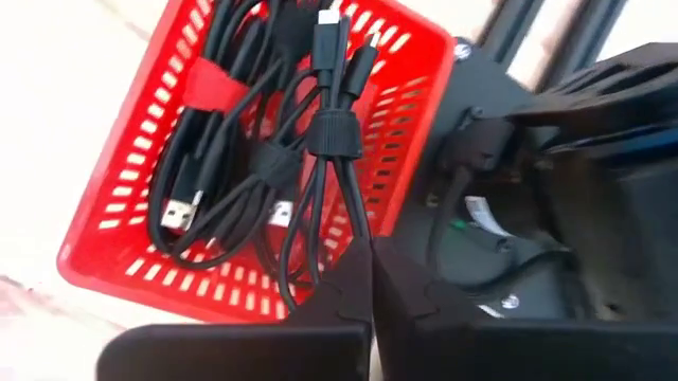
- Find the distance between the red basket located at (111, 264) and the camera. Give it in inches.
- 5.2 in
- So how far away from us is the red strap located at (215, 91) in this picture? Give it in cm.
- 13.8 cm
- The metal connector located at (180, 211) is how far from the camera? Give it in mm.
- 146 mm
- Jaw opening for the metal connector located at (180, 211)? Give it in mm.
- 12 mm
